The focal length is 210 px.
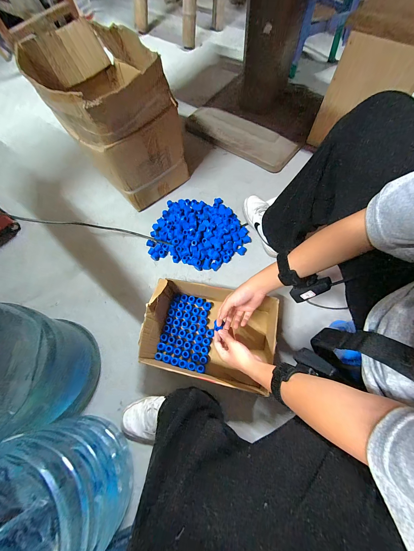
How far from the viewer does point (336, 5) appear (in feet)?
3.411

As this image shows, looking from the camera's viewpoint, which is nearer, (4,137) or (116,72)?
(116,72)

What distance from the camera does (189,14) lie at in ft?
3.445

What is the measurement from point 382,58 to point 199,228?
26.28 inches

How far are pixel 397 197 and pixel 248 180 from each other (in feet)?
2.150

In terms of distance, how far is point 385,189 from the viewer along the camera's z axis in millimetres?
263

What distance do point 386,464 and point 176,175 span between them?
0.852m

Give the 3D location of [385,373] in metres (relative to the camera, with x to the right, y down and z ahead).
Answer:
(0.201, 0.110, 0.238)

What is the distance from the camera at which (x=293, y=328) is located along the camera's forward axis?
604 mm

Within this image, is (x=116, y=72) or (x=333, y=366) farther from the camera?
(x=116, y=72)

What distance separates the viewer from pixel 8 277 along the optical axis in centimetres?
70.7

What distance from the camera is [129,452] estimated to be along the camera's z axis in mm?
503

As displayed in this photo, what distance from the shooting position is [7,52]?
113.5 cm

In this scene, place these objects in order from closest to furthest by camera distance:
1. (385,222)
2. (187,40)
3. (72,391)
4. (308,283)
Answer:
(385,222) → (308,283) → (72,391) → (187,40)

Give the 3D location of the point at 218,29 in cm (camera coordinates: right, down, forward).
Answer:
(6.6, -138.0, 118.2)

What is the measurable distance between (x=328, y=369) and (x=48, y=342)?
552 mm

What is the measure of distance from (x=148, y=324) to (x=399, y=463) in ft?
1.543

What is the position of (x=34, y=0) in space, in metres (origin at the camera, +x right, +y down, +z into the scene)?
(-0.815, -1.303, 1.002)

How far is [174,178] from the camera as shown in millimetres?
790

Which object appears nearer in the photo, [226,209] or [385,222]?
[385,222]

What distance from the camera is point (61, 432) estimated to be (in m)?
0.397

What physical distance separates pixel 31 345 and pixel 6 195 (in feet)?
2.376

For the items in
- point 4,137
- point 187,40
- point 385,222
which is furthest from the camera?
point 187,40
